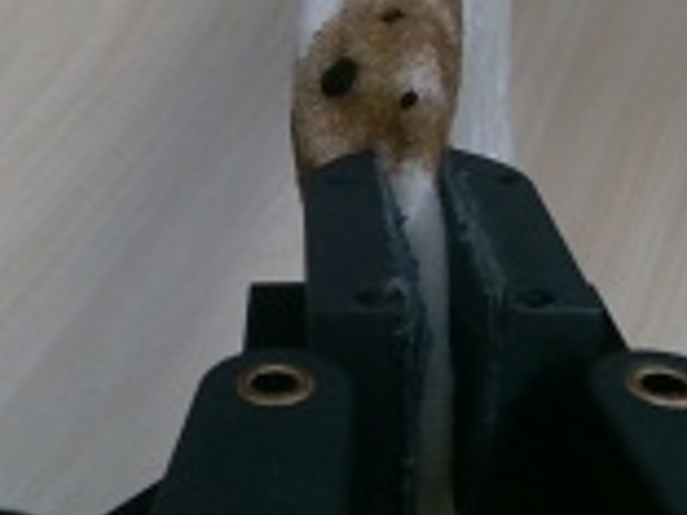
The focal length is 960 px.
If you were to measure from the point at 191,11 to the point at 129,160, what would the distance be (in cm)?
7.4

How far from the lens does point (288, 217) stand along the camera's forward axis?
0.320m

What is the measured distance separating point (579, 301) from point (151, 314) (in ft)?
0.755

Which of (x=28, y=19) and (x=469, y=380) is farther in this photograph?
(x=28, y=19)

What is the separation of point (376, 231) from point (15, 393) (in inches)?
8.63

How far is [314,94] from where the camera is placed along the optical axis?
11.1cm

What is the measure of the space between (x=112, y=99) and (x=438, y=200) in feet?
0.833

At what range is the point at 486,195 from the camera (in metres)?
0.102

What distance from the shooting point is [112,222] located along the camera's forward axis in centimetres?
31.3

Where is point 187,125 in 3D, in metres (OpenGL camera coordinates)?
(-0.055, 0.047, -0.336)

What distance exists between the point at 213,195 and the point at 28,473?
10.5 centimetres

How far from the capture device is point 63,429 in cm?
27.8

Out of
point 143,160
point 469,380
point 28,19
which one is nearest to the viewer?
point 469,380

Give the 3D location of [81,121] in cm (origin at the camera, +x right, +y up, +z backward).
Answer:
(-9.2, 4.8, -33.2)

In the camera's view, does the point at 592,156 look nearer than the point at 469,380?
No

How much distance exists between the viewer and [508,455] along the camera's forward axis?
84mm

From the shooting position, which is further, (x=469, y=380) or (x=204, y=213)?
(x=204, y=213)

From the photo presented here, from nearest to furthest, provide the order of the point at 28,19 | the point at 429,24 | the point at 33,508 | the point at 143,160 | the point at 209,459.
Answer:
the point at 209,459 → the point at 429,24 → the point at 33,508 → the point at 143,160 → the point at 28,19

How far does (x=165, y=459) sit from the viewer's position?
276 mm

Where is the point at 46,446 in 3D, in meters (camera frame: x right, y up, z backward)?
(-0.084, -0.053, -0.274)

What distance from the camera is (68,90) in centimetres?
33.9

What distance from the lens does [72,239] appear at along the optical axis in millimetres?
308

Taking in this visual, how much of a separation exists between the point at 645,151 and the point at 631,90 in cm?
2.9
